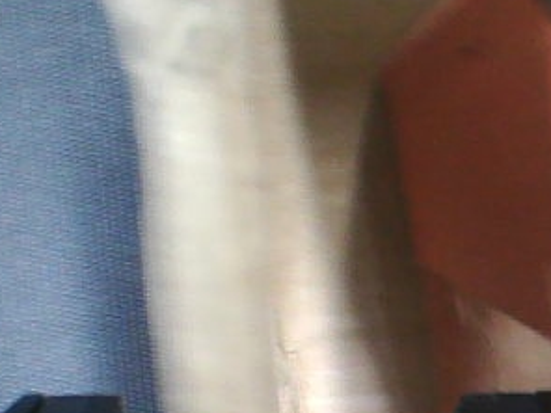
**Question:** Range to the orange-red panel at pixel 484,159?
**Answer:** It's roughly 157 mm from the lens.

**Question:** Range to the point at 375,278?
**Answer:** It's roughly 265 mm from the lens.

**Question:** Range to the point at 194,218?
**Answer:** It's roughly 108 mm from the lens.

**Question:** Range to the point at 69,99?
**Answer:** It's roughly 264 mm from the lens.

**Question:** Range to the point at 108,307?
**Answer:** It's roughly 265 mm from the lens.

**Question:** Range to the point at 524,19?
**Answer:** It's roughly 121 mm from the lens.

